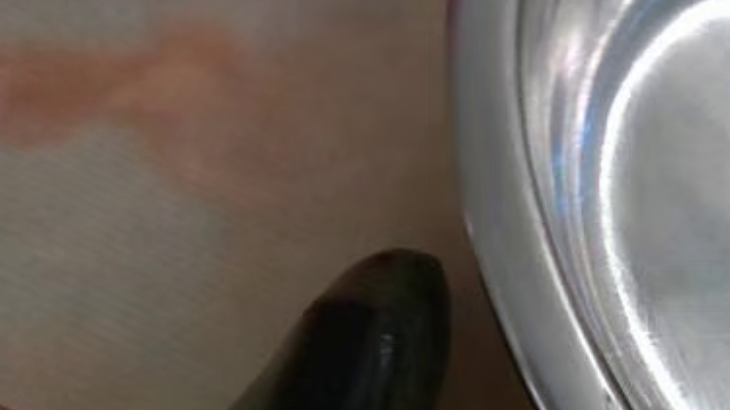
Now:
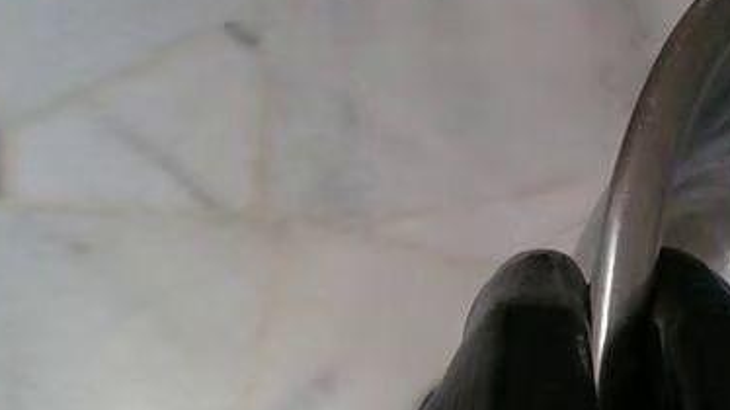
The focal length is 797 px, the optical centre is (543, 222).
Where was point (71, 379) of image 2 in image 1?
out of view
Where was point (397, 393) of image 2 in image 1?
out of view
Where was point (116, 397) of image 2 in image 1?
out of view
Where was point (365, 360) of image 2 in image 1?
out of view
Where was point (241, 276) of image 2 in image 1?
out of view
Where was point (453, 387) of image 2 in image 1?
on the gripper
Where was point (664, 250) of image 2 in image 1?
on the gripper
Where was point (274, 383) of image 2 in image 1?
out of view
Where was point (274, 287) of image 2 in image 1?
out of view
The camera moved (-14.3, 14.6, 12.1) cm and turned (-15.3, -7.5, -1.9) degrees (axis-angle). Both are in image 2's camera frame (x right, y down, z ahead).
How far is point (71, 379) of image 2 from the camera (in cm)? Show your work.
Same point in image 1: out of view, so can't triangulate
Estimated depth ≈ 62.9 cm
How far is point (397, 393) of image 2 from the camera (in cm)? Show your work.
Same point in image 1: out of view, so can't triangulate
Estimated depth ≈ 66.7 cm
